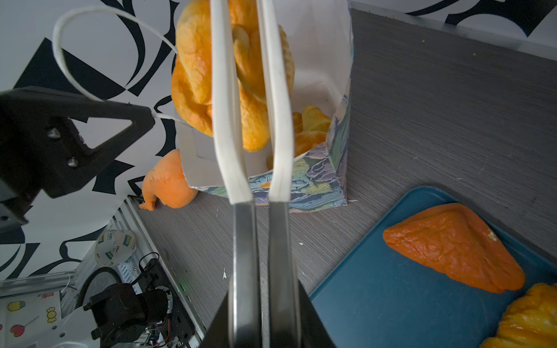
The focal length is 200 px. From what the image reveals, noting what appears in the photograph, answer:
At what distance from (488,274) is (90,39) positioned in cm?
70.9

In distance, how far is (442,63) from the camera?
366 millimetres

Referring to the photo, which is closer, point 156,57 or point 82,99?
point 82,99

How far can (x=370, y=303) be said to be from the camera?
12.23 inches

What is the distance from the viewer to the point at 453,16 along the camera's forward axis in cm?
38.8

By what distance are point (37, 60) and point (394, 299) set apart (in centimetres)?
69.2

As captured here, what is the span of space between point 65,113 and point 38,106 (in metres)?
0.012

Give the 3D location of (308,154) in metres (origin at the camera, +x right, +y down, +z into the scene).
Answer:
(0.019, -0.012, 0.131)

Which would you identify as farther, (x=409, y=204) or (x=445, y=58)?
(x=445, y=58)

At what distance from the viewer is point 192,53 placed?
10.8 centimetres

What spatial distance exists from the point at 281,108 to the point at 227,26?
38 millimetres

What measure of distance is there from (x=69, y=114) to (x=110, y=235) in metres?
0.501

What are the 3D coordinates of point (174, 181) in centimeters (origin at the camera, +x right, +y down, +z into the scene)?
(-22.1, 1.6, 40.3)

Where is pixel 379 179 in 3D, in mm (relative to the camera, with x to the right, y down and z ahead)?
(174, 9, 354)

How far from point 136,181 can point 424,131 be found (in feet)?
2.362

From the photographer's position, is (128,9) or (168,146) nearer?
(128,9)

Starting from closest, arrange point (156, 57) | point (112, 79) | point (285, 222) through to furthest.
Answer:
1. point (285, 222)
2. point (112, 79)
3. point (156, 57)

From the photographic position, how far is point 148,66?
446mm

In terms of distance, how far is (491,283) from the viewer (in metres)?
0.253

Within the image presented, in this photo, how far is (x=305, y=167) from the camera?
0.148 m

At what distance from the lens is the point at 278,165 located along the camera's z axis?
72mm

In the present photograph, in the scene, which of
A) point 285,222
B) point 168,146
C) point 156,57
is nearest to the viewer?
point 285,222

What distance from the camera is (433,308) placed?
0.286 m
